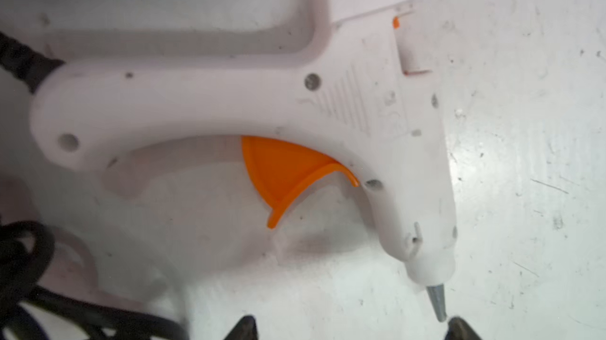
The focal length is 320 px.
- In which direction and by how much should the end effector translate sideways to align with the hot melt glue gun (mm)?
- 5 mm to the left
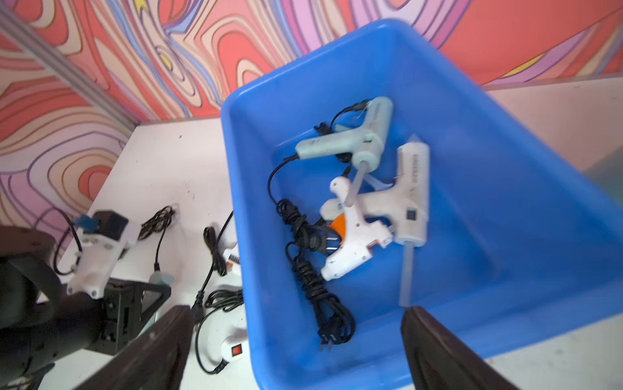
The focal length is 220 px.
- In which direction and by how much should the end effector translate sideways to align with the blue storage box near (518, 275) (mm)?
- 243 mm to the right
